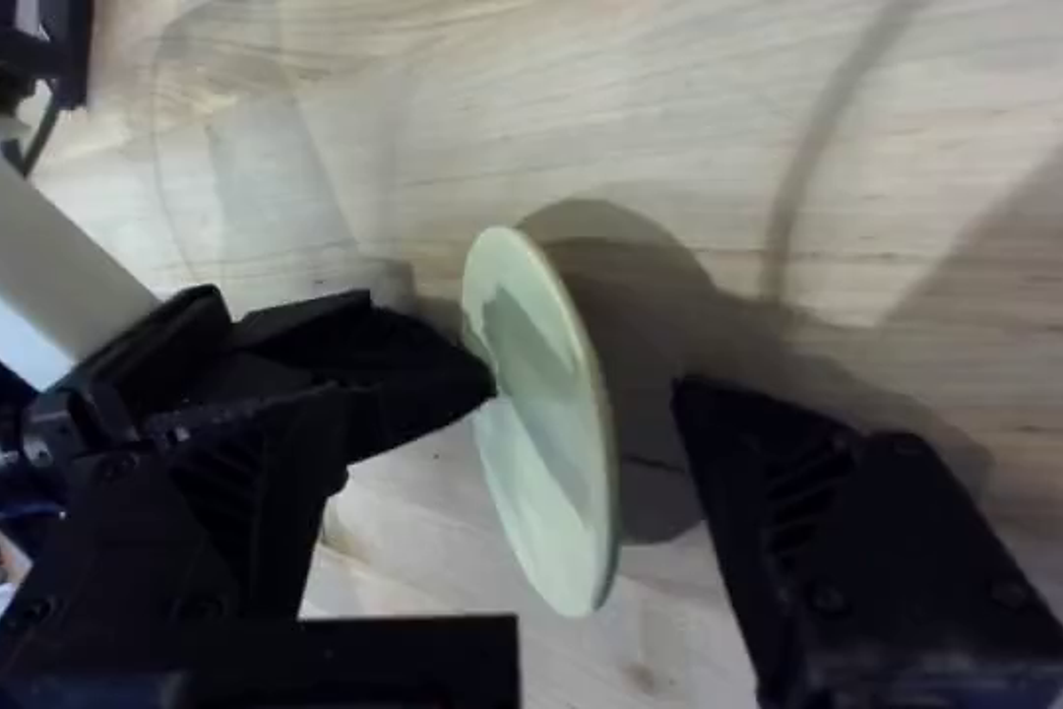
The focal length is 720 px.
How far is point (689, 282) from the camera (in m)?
0.196
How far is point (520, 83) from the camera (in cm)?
21.6
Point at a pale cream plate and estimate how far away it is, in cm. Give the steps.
Location: (542, 426)
Edge pixels: (510, 229), (574, 616)
Apparent span = sqrt((574 - 510)^2 + (616 - 229)^2) = 392 px
Physical span ≈ 10.7 cm
Depth = focal length * physical span / apparent span = 720 * 10.7 / 392 = 19.7 cm
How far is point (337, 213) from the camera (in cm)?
29.9
